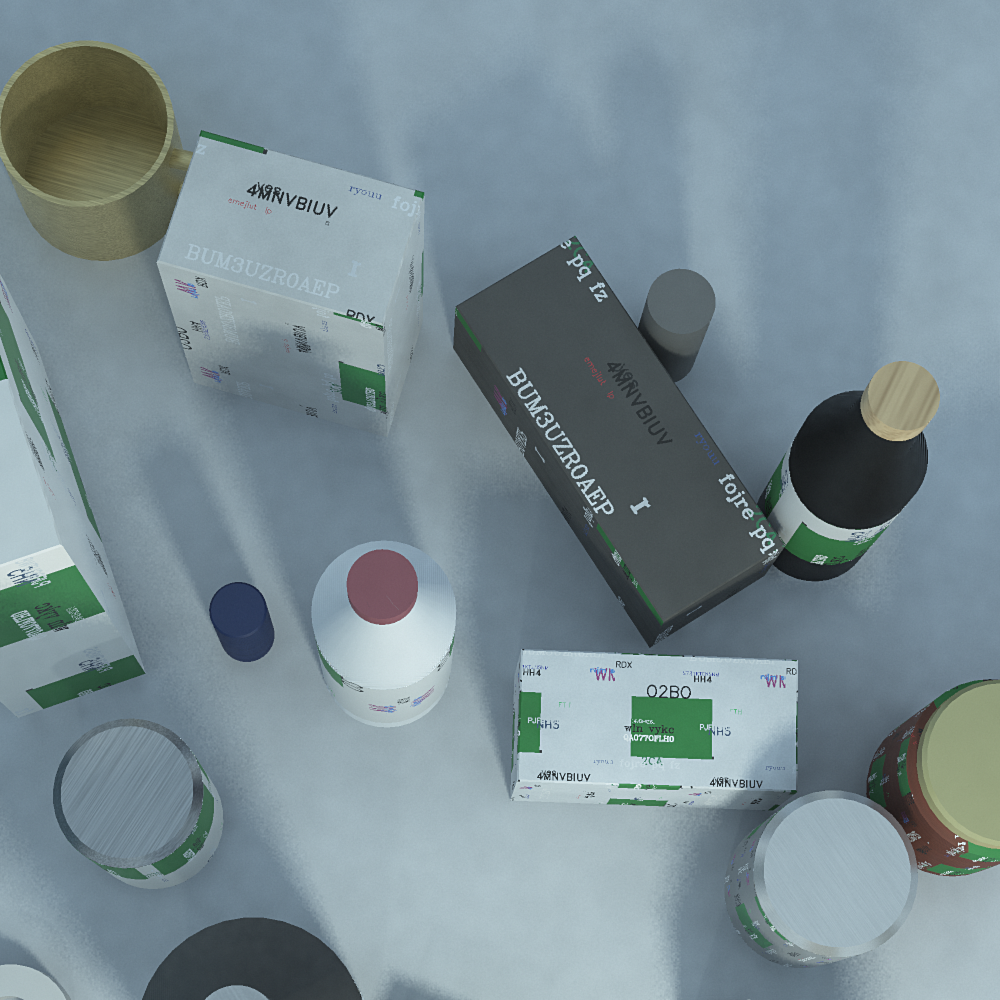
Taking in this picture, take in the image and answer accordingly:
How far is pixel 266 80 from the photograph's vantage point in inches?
49.15

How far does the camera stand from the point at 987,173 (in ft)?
4.103

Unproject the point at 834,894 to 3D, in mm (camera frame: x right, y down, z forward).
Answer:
(149, 175, 1047)

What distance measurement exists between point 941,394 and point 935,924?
0.890 ft

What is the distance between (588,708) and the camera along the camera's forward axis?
109.5 centimetres

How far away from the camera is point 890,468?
102.8 cm

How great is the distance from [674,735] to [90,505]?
32.2 centimetres

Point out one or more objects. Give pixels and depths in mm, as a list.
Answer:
- bottle (385,632): 1010 mm

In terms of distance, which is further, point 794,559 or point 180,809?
point 794,559

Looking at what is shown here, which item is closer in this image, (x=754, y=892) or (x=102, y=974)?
(x=754, y=892)

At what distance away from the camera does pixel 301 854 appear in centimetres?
115.1

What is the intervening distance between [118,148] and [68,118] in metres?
0.031

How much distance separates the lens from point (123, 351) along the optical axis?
3.969 ft

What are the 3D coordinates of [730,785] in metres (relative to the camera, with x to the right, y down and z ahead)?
(0.107, 0.132, 1.089)

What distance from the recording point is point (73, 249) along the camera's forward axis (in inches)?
47.61

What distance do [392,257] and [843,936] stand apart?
360mm

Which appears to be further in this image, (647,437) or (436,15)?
(436,15)

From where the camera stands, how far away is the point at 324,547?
1.189 metres
